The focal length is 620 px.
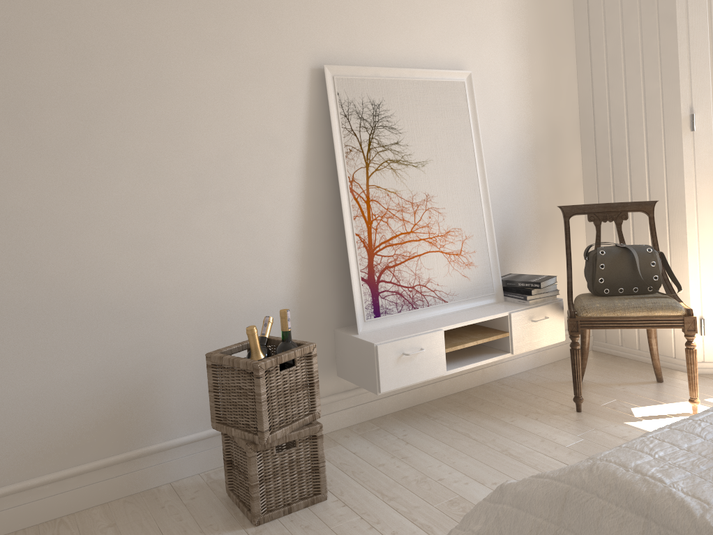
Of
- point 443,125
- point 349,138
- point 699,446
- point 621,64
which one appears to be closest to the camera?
point 699,446

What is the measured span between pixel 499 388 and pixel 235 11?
2.18 meters

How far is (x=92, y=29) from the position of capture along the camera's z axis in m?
2.14

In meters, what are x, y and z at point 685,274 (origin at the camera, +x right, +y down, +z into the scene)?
(1.67, 0.03, 3.14)

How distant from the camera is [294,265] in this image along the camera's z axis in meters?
2.64

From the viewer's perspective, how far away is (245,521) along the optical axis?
83.9 inches

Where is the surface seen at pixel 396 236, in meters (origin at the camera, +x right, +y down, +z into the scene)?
(0.18, -0.14, 2.77)

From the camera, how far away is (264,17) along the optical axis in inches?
97.2

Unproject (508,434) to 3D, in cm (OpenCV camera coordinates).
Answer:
(63, 69, 264)

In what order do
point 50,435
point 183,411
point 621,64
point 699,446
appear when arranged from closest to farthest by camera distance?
point 699,446, point 50,435, point 183,411, point 621,64

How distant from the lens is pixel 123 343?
2.31 metres

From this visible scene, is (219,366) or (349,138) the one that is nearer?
(219,366)

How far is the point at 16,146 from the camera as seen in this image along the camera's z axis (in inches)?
81.0

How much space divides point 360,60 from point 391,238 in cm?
82

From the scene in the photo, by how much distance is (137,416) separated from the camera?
2.36 m

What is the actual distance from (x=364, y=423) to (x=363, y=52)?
5.52 feet

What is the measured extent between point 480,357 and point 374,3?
66.9 inches

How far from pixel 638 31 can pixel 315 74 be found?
178 centimetres

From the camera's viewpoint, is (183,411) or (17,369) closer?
(17,369)

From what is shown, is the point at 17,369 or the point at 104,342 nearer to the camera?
the point at 17,369

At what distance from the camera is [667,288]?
2894 mm

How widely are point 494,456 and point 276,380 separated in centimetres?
94

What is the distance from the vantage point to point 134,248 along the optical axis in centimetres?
229
